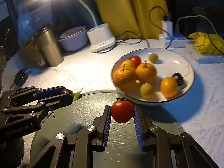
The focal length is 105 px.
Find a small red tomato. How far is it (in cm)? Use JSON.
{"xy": [122, 111], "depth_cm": 10.8}
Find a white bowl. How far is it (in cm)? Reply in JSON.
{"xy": [179, 64], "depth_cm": 21.9}
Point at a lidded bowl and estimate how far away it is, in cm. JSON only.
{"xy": [74, 39], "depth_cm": 35.1}
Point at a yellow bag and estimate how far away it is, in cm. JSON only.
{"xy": [208, 42], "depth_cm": 19.9}
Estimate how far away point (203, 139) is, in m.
0.110
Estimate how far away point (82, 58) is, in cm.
35.2
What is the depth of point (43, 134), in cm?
15.8
